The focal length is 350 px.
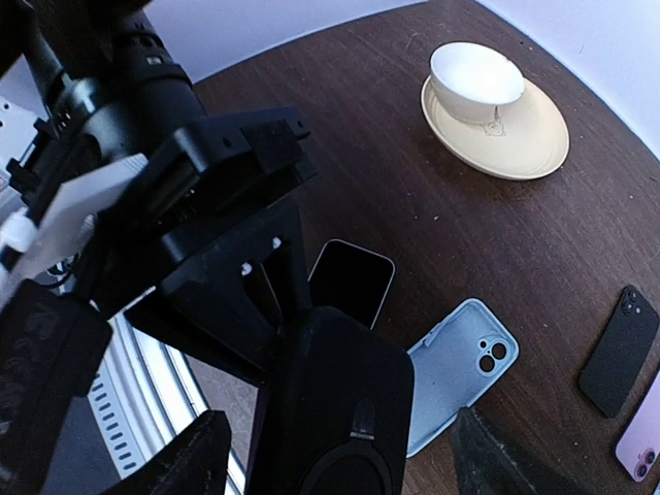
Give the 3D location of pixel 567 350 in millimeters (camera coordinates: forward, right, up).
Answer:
(290, 236, -107)

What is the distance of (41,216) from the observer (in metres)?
0.06

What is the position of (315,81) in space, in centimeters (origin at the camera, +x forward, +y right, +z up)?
(44.0, -2.7, 22.0)

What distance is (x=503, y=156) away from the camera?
373 millimetres

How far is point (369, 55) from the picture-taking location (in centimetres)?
46.2

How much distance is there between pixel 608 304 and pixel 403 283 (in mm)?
245

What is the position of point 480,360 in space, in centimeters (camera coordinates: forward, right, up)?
(29.0, 13.3, -10.6)

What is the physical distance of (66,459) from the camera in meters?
0.25

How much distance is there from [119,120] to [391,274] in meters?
0.27

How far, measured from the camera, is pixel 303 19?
0.48 meters

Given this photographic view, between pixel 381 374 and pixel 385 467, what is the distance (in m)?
0.04

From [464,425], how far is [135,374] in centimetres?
32.6

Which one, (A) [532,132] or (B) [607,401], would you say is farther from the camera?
(A) [532,132]

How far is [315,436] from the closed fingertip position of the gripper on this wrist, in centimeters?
1.5

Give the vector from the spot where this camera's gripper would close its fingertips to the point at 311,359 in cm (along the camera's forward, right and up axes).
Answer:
(2.0, -0.9, 1.6)

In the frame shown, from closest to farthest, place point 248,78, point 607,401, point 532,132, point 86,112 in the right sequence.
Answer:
1. point 86,112
2. point 607,401
3. point 532,132
4. point 248,78

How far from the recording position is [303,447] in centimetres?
9.8

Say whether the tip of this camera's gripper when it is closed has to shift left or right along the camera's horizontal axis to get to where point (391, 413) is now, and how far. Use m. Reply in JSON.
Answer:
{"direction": "right", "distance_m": 0.022}

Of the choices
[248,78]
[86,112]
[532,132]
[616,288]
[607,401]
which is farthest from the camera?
[248,78]

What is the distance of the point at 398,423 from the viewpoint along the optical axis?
0.13 metres

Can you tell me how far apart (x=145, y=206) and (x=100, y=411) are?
320 mm

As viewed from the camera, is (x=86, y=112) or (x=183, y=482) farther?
(x=86, y=112)

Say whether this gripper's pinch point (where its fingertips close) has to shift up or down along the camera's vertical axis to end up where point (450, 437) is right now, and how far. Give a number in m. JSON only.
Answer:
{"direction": "down", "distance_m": 0.116}

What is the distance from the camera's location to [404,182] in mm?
370

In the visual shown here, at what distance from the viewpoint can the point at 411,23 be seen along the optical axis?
1.646ft

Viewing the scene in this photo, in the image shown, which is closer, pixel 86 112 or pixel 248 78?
pixel 86 112

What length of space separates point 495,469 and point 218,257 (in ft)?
0.30
